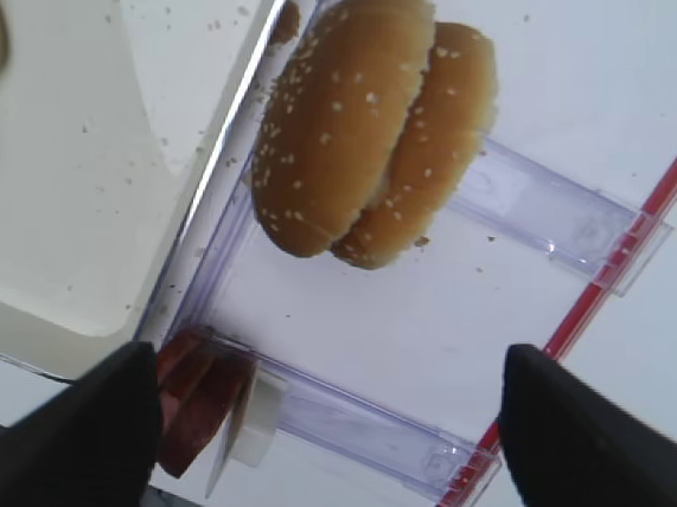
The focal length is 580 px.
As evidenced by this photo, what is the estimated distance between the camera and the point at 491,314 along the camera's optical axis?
0.280 meters

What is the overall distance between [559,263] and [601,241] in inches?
0.82

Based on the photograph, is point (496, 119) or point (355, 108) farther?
point (496, 119)

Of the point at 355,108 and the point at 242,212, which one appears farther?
the point at 242,212

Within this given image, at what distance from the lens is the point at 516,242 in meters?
0.266

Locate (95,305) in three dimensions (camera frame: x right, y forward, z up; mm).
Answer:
(-116, 279, -25)

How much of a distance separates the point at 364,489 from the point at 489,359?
100 millimetres

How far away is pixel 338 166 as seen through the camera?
6.07 inches

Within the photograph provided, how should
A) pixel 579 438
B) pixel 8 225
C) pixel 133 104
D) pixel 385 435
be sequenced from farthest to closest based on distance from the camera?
pixel 385 435 > pixel 8 225 > pixel 133 104 > pixel 579 438

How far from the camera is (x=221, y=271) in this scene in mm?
274

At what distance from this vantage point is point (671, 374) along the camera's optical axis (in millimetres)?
290

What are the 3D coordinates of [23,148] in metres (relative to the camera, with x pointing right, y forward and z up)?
(-0.138, 0.252, 0.046)

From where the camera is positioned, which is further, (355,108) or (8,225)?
(8,225)

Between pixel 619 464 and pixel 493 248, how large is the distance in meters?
0.196

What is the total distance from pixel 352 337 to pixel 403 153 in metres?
0.135

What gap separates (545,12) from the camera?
23.1cm

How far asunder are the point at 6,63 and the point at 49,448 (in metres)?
0.216

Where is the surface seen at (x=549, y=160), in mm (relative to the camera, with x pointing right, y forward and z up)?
(92, 253, 41)

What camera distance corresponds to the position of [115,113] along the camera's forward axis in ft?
0.807

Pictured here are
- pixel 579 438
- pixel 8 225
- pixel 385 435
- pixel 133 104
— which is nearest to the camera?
pixel 579 438

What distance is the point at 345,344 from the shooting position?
28.6cm

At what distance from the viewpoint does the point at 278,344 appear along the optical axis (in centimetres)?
28.7

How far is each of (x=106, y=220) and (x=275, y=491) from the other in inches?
6.66
